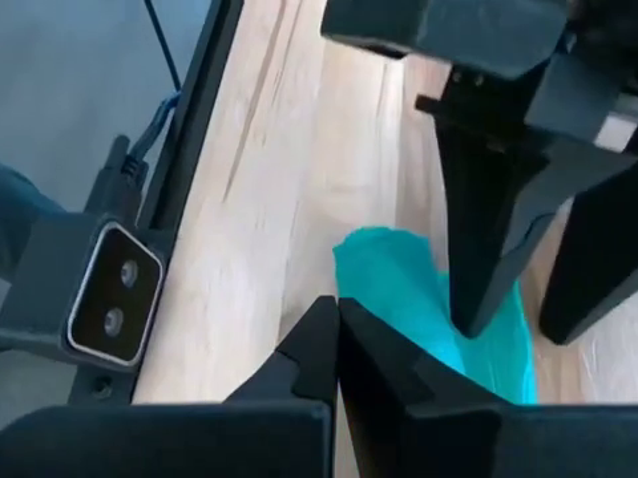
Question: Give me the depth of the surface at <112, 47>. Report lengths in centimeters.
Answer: 130.8 cm

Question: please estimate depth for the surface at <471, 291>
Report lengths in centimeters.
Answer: 14.5 cm

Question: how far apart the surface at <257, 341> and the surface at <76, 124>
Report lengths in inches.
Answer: 49.7 in

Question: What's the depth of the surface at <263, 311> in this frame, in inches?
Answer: 7.0 in

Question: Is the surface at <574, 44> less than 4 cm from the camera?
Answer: no

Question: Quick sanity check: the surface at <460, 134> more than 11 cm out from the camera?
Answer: yes

